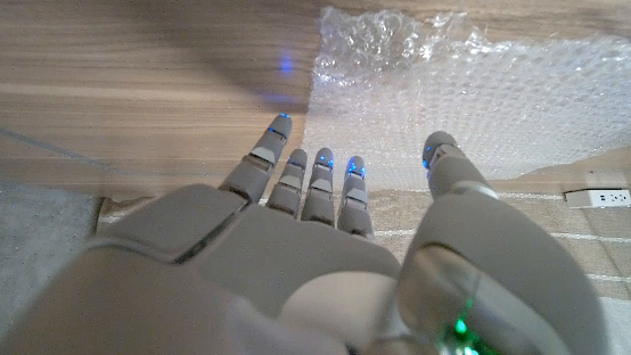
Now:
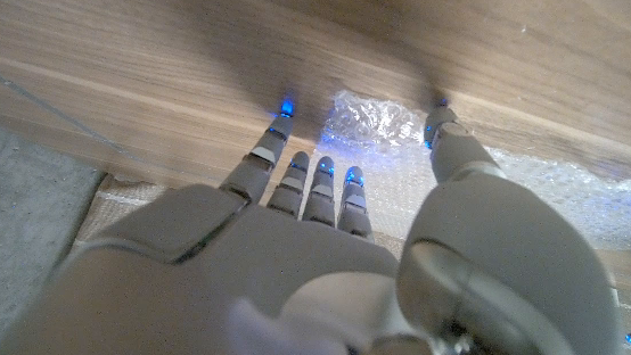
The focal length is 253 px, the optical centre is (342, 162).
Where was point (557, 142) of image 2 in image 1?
[586, 17]
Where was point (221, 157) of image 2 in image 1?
[212, 145]
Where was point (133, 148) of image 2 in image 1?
[119, 160]
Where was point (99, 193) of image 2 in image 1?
[102, 219]
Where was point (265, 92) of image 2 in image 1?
[239, 42]
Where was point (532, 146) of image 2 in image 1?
[555, 30]
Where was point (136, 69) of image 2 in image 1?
[83, 53]
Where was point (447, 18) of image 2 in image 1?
out of view
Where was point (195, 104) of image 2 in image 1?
[164, 83]
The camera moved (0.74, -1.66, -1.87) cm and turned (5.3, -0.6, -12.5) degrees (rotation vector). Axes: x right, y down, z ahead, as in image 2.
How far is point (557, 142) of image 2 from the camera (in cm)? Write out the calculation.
Same point in image 1: (586, 17)
Lens distortion: small, but non-square pixels can throw off triangulation
Depth by eye ≈ 14.9 cm
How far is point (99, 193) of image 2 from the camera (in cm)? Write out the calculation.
Same point in image 1: (102, 219)
Lens distortion: small
With the camera's turn undone = (102, 219) rotated by (-5.3, 0.6, 12.5) degrees = (94, 189)
Shift in x = 94 − 99 = -5 px, too small to triangulate
Depth by eye ≈ 63.5 cm
